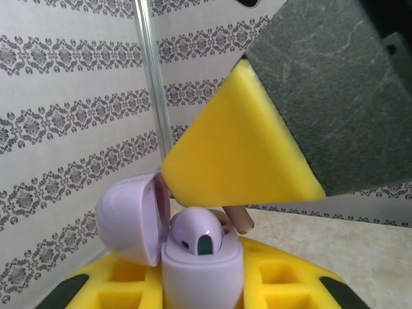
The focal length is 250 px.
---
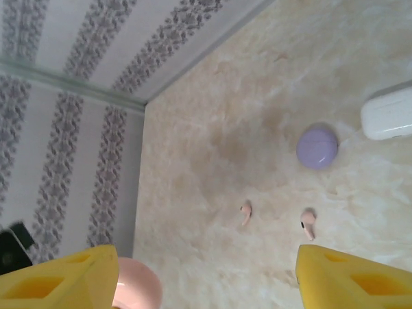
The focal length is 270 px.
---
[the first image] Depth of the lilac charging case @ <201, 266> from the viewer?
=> About 54 mm
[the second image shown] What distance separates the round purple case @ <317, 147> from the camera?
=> About 314 mm
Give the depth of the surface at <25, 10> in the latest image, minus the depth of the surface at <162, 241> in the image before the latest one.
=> 468 mm
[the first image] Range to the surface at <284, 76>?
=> About 54 mm
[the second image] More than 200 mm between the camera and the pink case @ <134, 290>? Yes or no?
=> No
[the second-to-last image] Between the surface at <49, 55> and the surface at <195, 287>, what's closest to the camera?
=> The surface at <195, 287>
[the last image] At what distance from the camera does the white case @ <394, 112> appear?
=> About 254 mm
